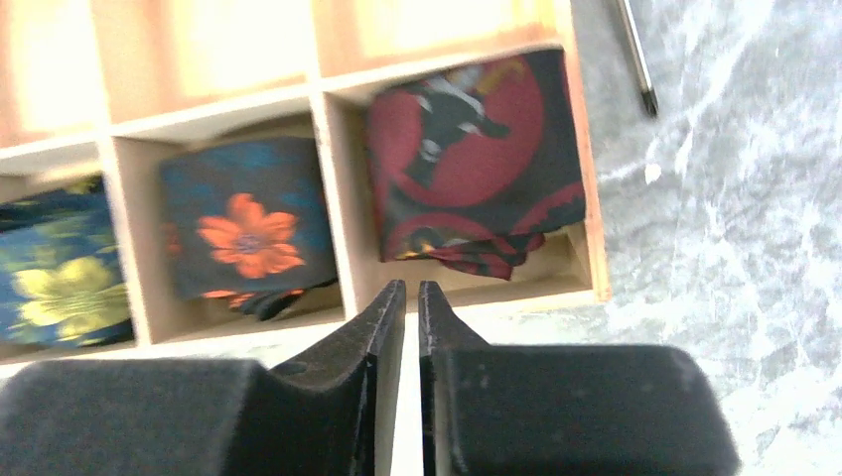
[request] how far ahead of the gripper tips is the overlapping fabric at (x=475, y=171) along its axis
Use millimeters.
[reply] ~52 mm
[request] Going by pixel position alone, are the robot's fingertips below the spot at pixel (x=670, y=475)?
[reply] No
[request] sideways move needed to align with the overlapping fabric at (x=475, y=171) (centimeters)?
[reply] Right by 2.4 cm
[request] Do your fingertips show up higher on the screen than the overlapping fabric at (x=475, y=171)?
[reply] No
